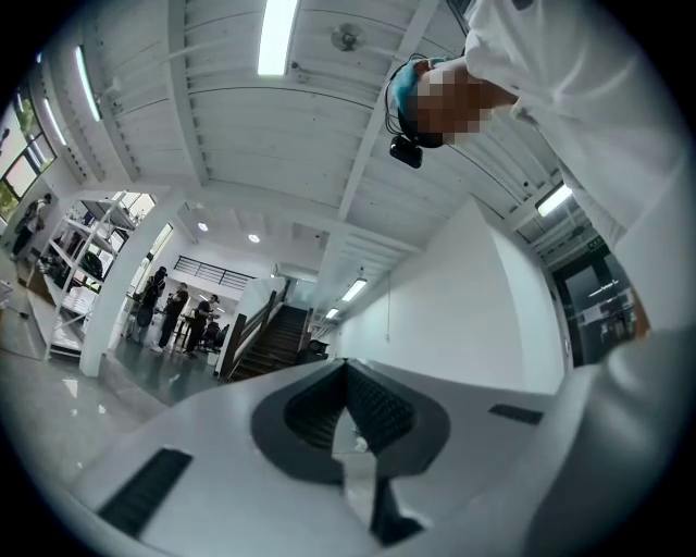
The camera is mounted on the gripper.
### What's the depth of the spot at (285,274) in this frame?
around 25.0 feet

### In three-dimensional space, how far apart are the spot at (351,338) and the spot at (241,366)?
around 8.9 feet

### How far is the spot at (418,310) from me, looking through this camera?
around 6.5 feet

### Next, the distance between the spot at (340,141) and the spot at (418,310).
around 6.8 feet

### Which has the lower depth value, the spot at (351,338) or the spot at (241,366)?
the spot at (241,366)

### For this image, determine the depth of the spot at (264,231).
around 21.2 feet

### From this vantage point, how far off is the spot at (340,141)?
around 4.2 feet

